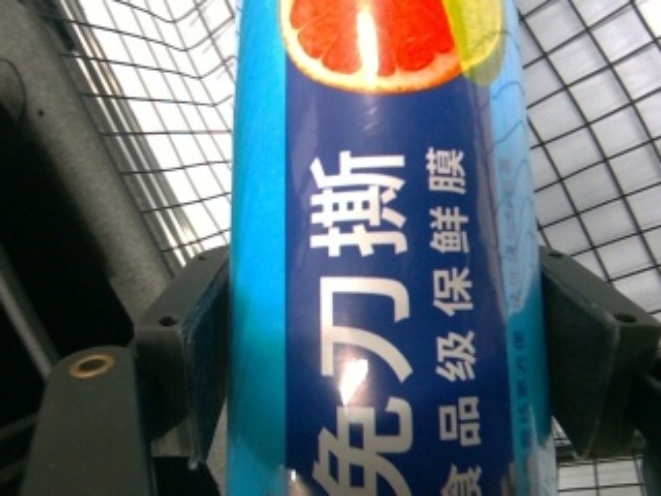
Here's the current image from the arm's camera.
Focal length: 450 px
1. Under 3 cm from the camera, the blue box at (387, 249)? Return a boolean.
false
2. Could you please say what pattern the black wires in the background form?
The black wires form a grid pattern.
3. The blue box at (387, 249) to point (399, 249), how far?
0.2 cm
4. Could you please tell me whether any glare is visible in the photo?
Yes, some bright glare.
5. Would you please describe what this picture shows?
A dark gripper holds a glossy blue package with white Chinese text and a citrus slice picture, with black wire mesh in the background.
